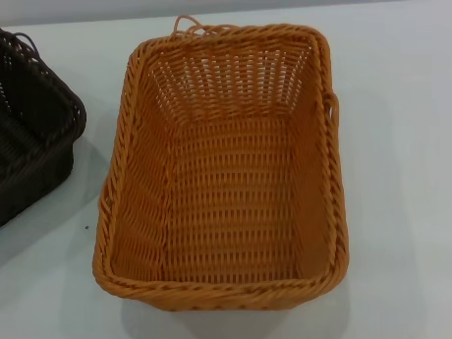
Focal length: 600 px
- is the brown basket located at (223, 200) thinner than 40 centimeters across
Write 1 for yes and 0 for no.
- 1
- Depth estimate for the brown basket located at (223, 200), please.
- 57 centimeters or so.
